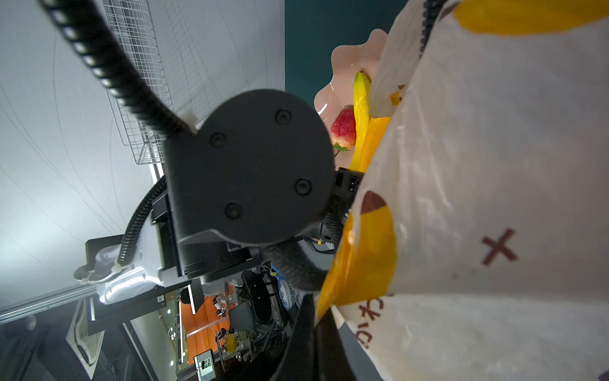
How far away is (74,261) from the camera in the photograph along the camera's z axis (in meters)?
0.63

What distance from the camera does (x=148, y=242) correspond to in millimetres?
180

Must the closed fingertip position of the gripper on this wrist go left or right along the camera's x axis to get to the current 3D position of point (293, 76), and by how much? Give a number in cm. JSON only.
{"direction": "left", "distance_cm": 5.5}

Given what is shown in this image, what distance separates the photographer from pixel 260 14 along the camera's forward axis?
577 mm

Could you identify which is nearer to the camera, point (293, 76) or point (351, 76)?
point (351, 76)

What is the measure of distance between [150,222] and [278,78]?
2.007 feet

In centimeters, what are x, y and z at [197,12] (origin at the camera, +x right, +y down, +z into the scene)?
(-28.0, -39.1, 51.5)

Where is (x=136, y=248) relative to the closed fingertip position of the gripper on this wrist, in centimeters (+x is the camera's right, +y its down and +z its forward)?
(-16.3, 0.5, 10.3)

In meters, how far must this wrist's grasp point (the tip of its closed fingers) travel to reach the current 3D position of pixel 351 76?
0.37

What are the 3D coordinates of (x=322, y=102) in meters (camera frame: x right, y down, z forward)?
(0.019, -0.155, 0.426)

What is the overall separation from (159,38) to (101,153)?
1.022 ft

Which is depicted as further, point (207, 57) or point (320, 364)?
point (207, 57)

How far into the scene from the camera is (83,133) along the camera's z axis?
517 mm

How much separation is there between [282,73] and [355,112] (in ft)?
1.33

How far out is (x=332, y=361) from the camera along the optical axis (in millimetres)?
62

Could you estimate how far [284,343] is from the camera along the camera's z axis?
0.07 m

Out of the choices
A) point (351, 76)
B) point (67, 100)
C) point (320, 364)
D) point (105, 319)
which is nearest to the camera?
point (320, 364)

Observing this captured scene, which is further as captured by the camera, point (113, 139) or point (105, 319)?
point (105, 319)

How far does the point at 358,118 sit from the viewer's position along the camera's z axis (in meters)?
0.37

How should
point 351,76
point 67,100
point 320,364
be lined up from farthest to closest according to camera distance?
point 67,100 > point 351,76 > point 320,364

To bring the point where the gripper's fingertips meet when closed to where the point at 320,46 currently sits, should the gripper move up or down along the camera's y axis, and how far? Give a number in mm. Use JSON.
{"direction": "up", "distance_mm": 356}

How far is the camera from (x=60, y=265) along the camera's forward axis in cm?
61.3

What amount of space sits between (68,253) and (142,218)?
28.24 inches

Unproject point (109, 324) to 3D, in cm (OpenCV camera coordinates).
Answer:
(-68.6, 43.9, 72.0)

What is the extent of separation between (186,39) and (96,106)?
0.851 feet

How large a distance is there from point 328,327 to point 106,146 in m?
0.73

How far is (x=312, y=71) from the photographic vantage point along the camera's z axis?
0.55 m
